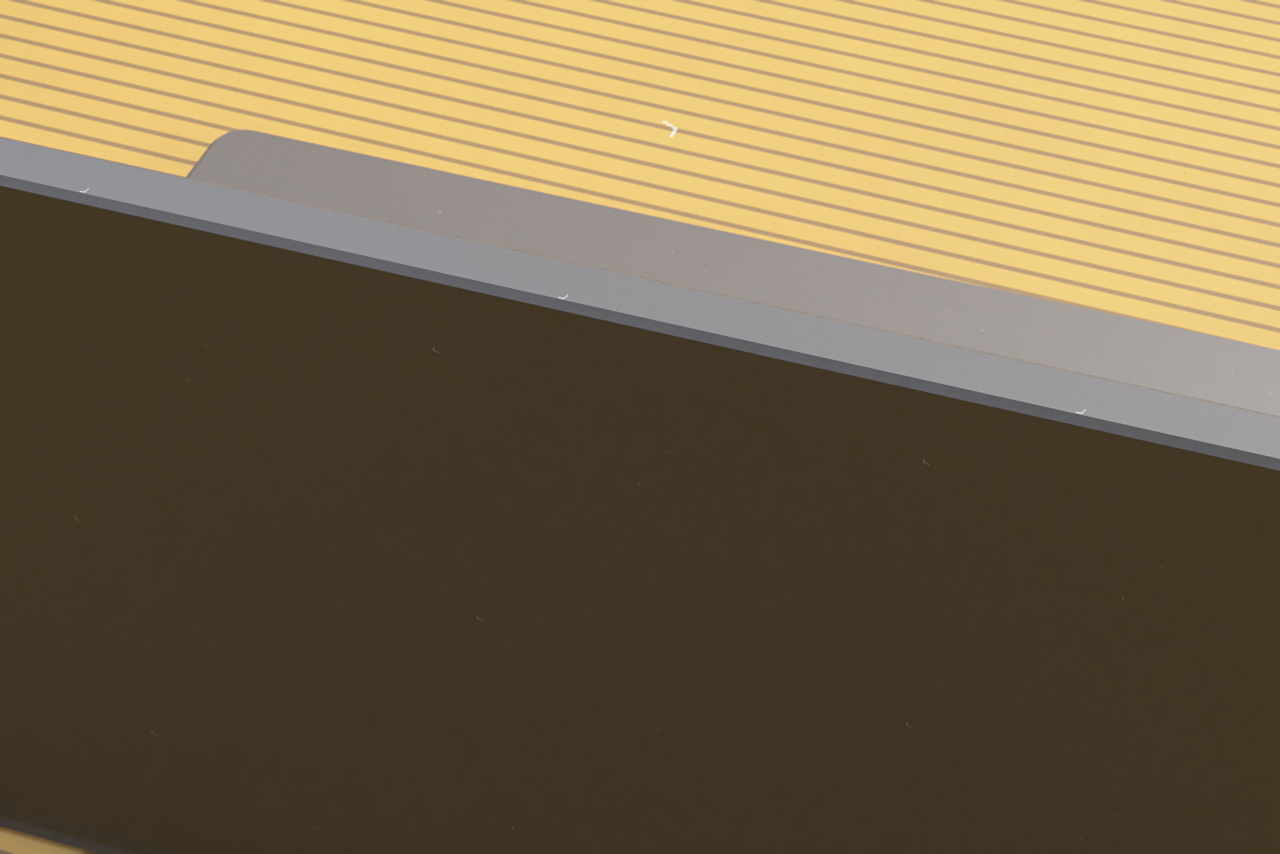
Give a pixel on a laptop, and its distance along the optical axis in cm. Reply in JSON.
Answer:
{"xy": [603, 534], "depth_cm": 40.6}

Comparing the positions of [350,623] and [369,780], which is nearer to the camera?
[350,623]

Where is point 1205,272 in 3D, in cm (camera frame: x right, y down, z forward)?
(13.8, -3.8, 70.4)

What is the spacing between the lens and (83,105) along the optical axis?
2.440ft

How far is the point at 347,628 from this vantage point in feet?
1.481

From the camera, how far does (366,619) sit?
447mm

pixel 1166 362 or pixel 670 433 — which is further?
pixel 1166 362

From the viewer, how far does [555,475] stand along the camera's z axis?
0.398 m

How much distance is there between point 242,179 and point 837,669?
32.6 cm

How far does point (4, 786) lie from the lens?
1.781 feet

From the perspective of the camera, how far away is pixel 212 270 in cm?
38.3

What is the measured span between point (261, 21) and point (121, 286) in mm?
394

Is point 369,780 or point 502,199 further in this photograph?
point 502,199

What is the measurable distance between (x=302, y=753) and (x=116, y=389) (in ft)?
0.327

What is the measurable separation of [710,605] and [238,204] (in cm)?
9.0

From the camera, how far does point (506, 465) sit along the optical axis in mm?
399

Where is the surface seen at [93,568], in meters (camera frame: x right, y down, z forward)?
(-0.087, 0.023, 0.462)

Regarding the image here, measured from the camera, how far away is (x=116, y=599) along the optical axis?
1.535 ft
